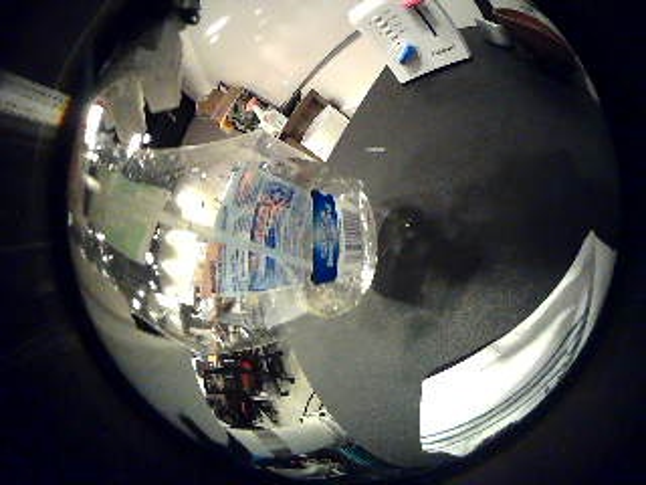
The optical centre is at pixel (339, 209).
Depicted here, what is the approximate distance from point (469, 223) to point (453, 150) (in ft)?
0.283

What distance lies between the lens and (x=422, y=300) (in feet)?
0.365

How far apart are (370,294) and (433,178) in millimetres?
144

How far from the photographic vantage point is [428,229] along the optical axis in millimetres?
135

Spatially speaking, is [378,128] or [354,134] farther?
[354,134]

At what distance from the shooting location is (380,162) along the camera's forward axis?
0.223m

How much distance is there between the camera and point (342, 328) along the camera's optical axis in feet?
0.497

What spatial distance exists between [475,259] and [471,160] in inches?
3.89

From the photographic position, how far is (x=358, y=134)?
30.5cm

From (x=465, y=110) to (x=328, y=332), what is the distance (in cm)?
34.6

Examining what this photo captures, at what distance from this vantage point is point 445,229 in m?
0.124

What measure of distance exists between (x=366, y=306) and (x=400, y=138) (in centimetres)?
23.1

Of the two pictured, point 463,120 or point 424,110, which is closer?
point 463,120

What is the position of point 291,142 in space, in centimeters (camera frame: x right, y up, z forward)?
(-32.2, 38.1, 86.7)

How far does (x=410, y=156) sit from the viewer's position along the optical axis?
186mm

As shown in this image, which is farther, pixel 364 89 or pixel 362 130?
pixel 364 89

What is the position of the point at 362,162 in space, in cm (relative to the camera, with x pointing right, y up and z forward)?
(3.2, 7.2, 25.5)

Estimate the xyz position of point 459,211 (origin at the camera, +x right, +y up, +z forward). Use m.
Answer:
(0.107, -0.006, 0.120)

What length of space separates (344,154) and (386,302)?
0.274m

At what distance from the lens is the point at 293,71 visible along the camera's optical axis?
2.580 ft

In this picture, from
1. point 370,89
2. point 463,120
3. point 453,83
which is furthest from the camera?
point 370,89

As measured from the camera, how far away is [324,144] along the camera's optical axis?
765 millimetres

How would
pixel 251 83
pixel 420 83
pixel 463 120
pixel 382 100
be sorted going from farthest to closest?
1. pixel 251 83
2. pixel 382 100
3. pixel 420 83
4. pixel 463 120
